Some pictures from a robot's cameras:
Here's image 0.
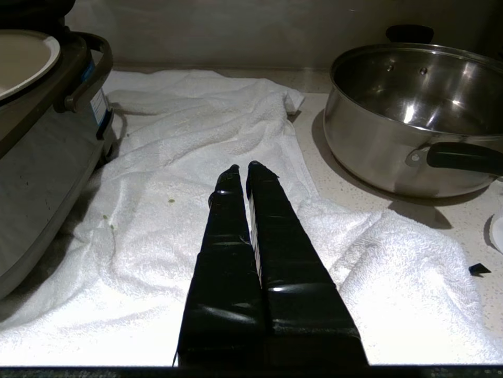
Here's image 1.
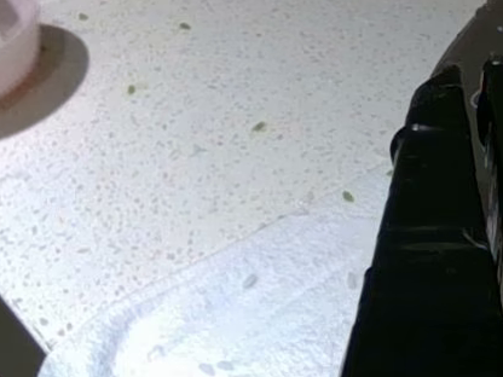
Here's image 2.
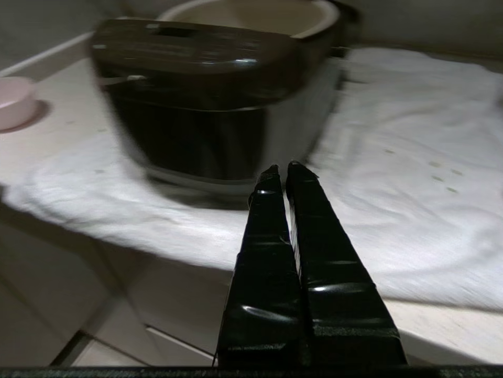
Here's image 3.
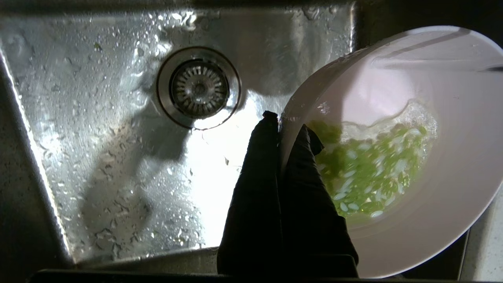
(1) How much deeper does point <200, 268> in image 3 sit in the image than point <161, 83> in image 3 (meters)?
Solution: Roughly 0.073 meters.
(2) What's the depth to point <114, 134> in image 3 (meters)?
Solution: Maybe 0.363 meters.
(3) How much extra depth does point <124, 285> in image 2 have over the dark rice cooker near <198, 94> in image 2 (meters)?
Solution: That's about 0.307 meters.
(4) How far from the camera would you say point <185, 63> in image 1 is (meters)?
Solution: 0.517 meters.
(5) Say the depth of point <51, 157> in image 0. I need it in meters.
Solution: Close to 0.310 meters.
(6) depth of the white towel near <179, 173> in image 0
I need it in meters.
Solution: Looks like 0.451 meters.
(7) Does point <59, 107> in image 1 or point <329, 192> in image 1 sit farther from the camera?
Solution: Point <59, 107> in image 1 is the farther one.
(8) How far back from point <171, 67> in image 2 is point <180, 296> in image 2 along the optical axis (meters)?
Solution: Point <180, 296> in image 2 is farther by 0.228 meters.
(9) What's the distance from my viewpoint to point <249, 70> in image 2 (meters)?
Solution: 0.287 meters or so.
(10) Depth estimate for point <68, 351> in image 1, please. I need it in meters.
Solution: 0.377 meters or so.
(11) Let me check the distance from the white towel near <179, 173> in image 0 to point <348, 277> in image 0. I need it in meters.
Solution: Looks like 0.259 meters.
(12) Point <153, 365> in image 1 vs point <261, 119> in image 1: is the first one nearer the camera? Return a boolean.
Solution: True
